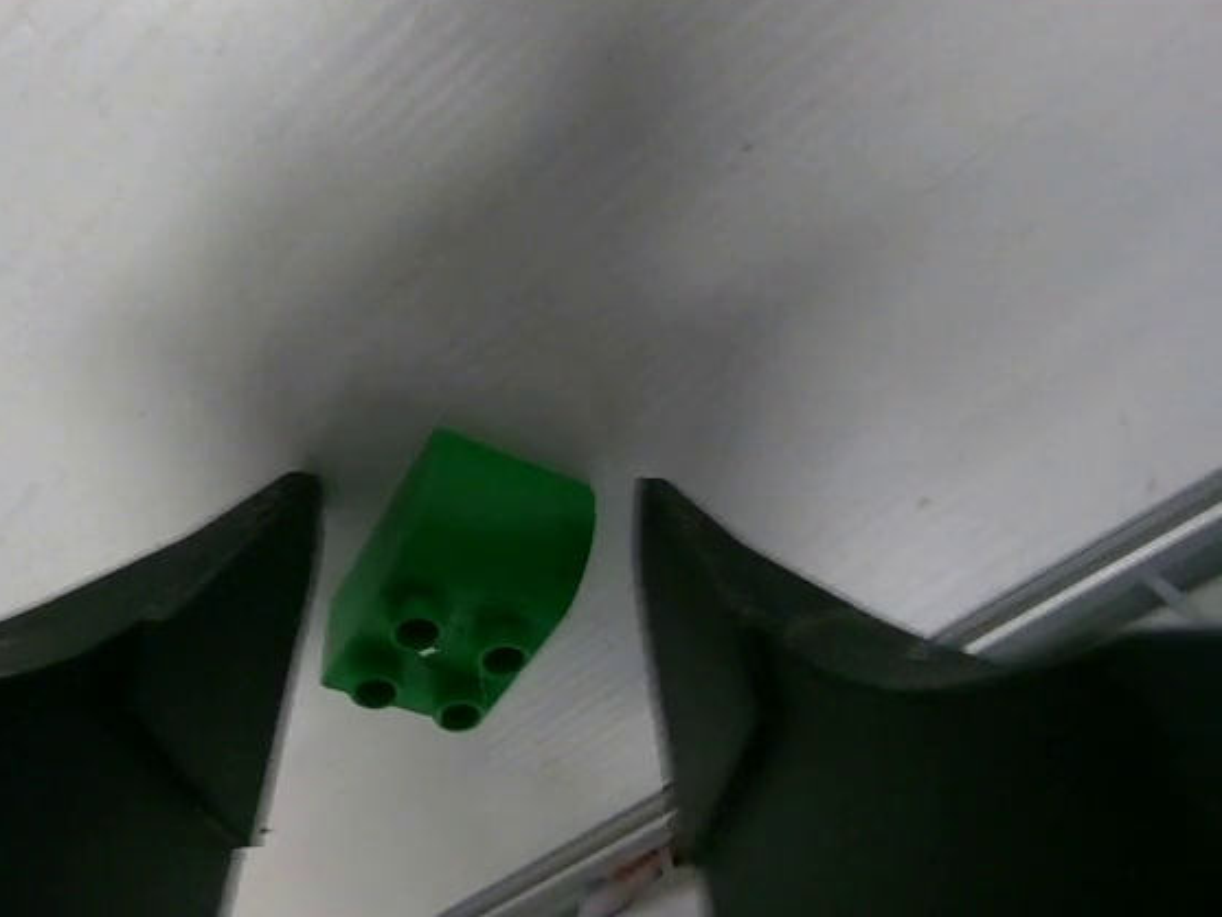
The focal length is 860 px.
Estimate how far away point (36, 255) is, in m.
0.125
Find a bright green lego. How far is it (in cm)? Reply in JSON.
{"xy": [464, 578], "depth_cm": 13.9}
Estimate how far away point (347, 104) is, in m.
0.117
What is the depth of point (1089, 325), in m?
0.146
